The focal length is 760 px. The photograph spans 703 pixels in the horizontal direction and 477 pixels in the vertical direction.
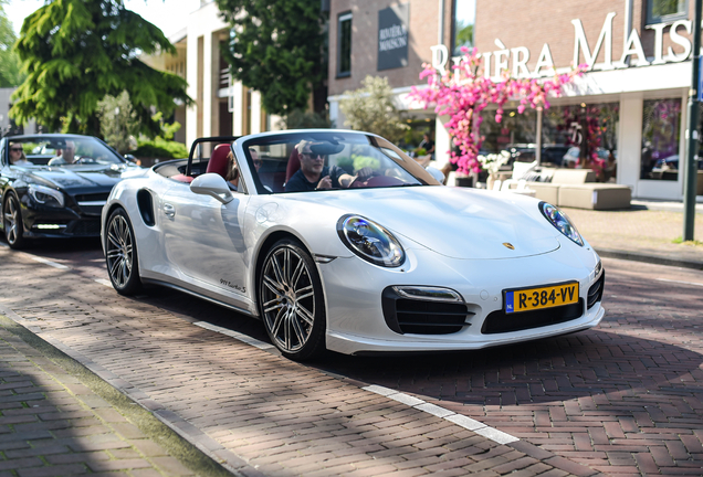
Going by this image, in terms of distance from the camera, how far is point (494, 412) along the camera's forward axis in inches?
142

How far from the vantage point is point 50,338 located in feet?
16.7

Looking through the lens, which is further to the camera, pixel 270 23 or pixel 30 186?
pixel 270 23

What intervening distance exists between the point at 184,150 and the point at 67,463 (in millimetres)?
35852

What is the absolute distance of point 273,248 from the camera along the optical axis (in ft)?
14.9

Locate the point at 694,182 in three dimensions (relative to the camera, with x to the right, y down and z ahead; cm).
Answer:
(491, -80, 1089)

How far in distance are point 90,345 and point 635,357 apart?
3434mm

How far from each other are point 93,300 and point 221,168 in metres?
1.72

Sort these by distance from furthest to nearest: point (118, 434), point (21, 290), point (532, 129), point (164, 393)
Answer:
point (532, 129) > point (21, 290) > point (164, 393) > point (118, 434)

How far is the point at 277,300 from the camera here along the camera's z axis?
15.0ft

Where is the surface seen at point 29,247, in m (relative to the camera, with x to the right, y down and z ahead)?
(-4.20, 0.12, 9.91)

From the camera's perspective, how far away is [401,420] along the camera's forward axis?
3512 mm

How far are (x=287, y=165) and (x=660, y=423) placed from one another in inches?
117

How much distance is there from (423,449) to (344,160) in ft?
8.55

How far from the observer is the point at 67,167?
1041cm

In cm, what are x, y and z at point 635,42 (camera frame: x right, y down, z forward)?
(691, -478, 1853)

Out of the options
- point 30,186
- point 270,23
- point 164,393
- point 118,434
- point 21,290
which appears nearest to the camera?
point 118,434

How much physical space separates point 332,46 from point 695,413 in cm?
2792

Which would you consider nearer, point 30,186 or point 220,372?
point 220,372

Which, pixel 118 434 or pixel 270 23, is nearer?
pixel 118 434

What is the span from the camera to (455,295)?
3.91 m

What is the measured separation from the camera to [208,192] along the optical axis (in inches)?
199

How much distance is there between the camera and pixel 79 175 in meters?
9.88
